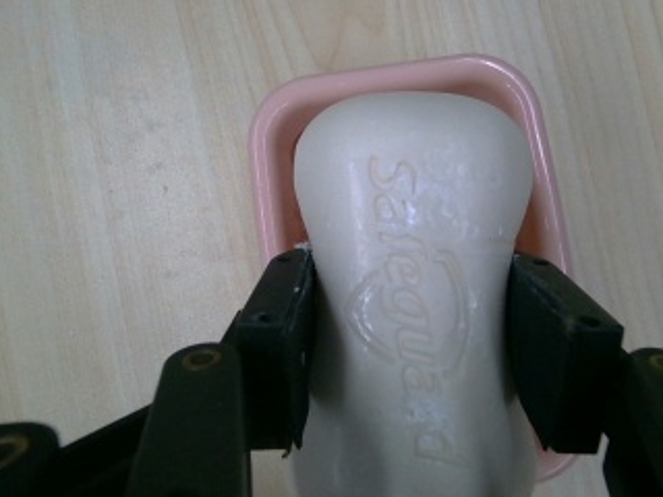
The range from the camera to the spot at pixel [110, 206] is 16 centimetres.
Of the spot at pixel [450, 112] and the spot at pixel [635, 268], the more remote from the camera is the spot at pixel [635, 268].
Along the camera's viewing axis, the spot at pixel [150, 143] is 16 centimetres out.
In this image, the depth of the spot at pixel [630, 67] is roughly 15 centimetres.
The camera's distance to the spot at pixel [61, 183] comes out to 17 centimetres.
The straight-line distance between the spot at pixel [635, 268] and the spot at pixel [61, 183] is 21 centimetres.
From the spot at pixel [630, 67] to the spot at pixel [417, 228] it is 14 centimetres.
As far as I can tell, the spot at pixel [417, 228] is 7 centimetres from the camera.
